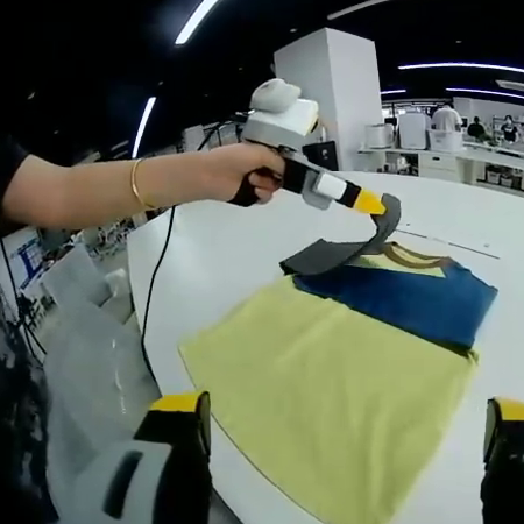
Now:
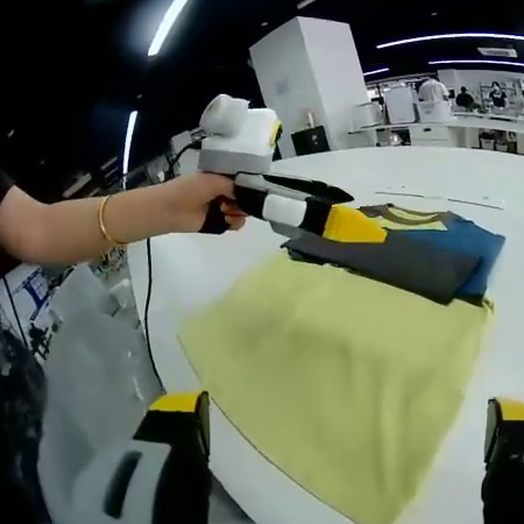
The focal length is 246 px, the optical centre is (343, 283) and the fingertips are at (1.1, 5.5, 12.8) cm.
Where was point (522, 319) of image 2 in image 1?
[502, 372]
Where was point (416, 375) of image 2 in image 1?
[403, 410]
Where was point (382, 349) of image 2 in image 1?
[374, 383]
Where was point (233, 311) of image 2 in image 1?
[236, 331]
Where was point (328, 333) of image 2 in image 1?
[327, 364]
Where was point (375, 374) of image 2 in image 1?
[367, 405]
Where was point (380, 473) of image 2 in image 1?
[365, 493]
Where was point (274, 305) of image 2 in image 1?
[276, 331]
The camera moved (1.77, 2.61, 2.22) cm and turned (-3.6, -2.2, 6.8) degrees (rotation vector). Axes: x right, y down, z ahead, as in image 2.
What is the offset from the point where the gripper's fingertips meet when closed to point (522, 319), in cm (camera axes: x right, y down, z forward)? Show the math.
Match in image 1: (502, 372)
Lens distortion: too large to triangulate
Depth by eye ≈ 20.7 cm
Right of the camera ≈ 18.7 cm
Down from the camera ≈ 3.8 cm
Offset = (right, down, depth) - fingertips = (18.7, 3.8, 20.7) - (1.1, 5.5, 12.8) = (17.6, -1.7, 7.9) cm
If I closed now, would that point be between the fingertips? no
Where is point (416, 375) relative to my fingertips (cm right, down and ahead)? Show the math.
Match in image 1: (403, 410)
Lens distortion: too large to triangulate
Depth by eye ≈ 19.6 cm
Right of the camera ≈ 6.3 cm
Down from the camera ≈ 8.0 cm
Offset = (right, down, depth) - fingertips = (6.3, 8.0, 19.6) - (1.1, 5.5, 12.8) = (5.2, 2.5, 6.8) cm
If I closed now, would that point be between the fingertips? no
